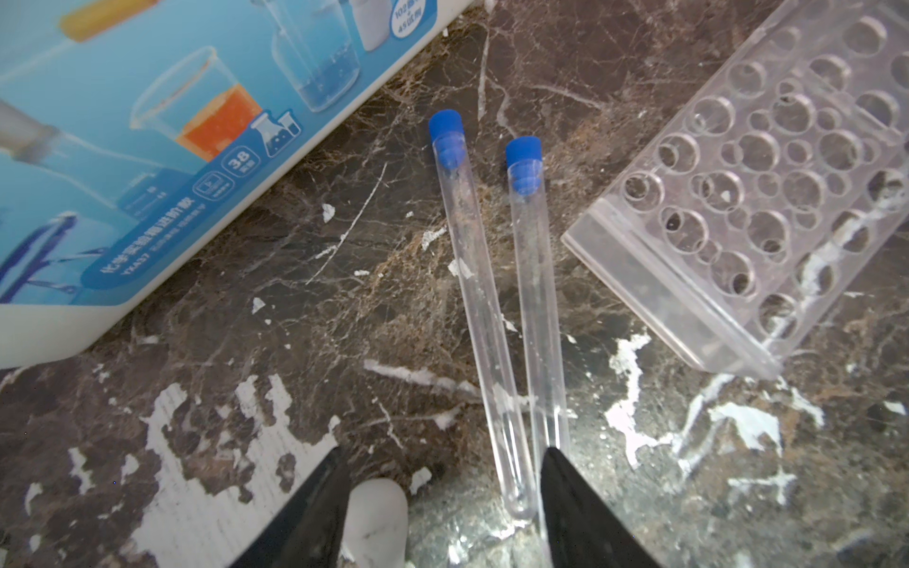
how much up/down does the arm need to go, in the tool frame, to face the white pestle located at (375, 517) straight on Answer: 33 millimeters down
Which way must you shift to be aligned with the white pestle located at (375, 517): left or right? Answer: left
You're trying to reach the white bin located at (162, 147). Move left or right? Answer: left
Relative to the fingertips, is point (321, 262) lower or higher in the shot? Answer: higher
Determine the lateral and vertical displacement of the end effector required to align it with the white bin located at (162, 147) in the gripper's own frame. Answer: 85 millimeters left, 79 millimeters up
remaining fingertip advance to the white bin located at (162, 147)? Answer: 45 millimeters
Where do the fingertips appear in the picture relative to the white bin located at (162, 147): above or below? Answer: below
